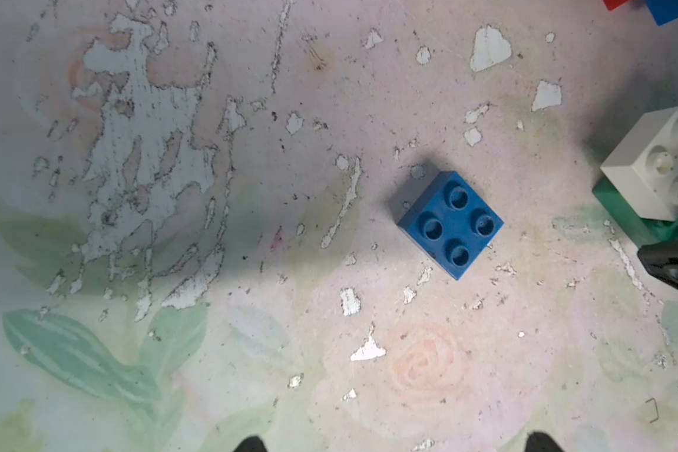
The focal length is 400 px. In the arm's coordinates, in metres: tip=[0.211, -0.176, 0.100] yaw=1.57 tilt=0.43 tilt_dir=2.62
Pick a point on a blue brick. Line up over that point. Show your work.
Blue brick: at (449, 223)
Where the gripper would land: (352, 314)
Error right in the image: about 0.039 m
Error up in the image: about 0.040 m
Image right, in the arm's axes = (cos(yaw), sin(yaw)) = (cos(1.57), sin(1.57)) = (0.001, 1.000)
Image up, in the arm's axes = (-sin(yaw), cos(yaw)) = (-1.000, 0.001)
Move = error right * image right + error up * image up = 0.039 * (0.001, 1.000) + 0.040 * (-1.000, 0.001) = (-0.040, 0.039) m
New position = tip + move = (0.211, -0.176) + (-0.040, 0.039) = (0.171, -0.137) m
Distance to move = sqrt((-0.040)^2 + 0.039^2) = 0.056 m
Lined up before moving (within 0.02 m)? 0.056 >= 0.02, so no
